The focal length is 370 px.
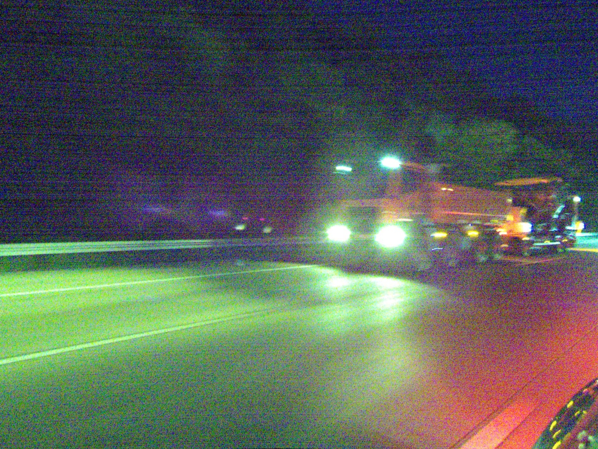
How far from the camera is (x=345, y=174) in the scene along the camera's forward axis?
12.3 m

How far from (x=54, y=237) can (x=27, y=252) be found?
118 inches

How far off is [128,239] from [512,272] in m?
13.3

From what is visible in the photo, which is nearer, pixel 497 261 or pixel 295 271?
pixel 295 271

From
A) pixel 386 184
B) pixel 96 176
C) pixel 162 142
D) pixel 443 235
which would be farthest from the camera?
pixel 162 142

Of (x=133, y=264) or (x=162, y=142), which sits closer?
(x=133, y=264)

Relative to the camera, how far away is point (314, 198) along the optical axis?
24703 millimetres

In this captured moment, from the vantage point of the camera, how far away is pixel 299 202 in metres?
24.0

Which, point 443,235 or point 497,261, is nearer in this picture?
point 443,235

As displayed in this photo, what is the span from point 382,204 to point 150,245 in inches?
304

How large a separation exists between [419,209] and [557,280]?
12.7 feet

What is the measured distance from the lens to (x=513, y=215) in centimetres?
1622

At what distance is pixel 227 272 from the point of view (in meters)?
10.2

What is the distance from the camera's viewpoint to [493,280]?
9.63m

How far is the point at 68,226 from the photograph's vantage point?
518 inches

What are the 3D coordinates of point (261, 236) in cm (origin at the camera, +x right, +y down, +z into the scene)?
(-192, 59, 1866)

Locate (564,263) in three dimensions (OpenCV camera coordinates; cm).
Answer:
(961, 138, 1403)

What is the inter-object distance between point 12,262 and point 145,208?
220 inches

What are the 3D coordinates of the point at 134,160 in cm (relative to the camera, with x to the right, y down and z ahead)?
(-767, -285, 1684)

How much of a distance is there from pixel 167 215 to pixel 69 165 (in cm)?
434

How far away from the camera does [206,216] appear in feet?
59.8

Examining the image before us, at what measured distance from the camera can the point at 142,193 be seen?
54.1ft

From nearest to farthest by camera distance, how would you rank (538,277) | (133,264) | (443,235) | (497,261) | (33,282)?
(33,282) → (538,277) → (133,264) → (443,235) → (497,261)
